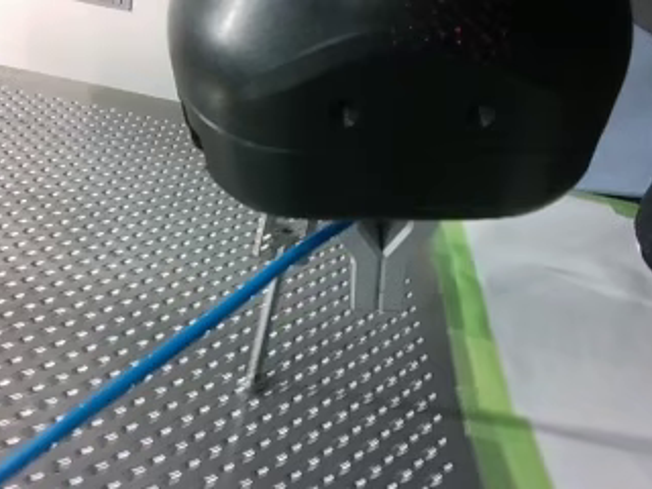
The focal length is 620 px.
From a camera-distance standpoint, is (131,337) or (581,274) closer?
(131,337)

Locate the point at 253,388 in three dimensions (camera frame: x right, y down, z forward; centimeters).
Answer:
(-4.9, 9.7, 41.4)

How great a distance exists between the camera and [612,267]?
0.702m

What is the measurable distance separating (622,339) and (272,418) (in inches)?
14.39

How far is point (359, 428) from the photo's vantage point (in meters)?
0.406

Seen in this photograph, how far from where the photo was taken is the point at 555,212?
78.5 centimetres

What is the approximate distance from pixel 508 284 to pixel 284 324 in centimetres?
25.1

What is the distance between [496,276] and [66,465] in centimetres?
42.8

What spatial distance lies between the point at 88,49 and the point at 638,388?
80.8 centimetres

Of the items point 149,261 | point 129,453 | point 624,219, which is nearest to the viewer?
point 129,453

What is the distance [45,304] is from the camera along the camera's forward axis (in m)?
0.436

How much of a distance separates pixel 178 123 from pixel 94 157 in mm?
137

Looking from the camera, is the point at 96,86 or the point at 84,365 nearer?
the point at 84,365

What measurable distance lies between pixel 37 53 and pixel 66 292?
51.2 centimetres

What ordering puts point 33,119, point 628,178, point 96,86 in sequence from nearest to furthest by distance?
point 33,119 < point 96,86 < point 628,178

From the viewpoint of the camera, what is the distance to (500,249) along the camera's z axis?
66.7 centimetres

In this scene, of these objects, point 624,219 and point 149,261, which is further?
point 624,219

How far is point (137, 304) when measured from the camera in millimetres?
456

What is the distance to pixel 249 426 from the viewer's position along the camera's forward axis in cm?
38.8

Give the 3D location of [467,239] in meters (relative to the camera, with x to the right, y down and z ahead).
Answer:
(0.152, -0.005, 0.664)

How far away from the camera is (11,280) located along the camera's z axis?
1.472ft

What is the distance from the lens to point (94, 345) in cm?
41.4

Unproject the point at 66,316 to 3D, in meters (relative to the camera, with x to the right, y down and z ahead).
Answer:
(-0.180, 0.050, 0.431)
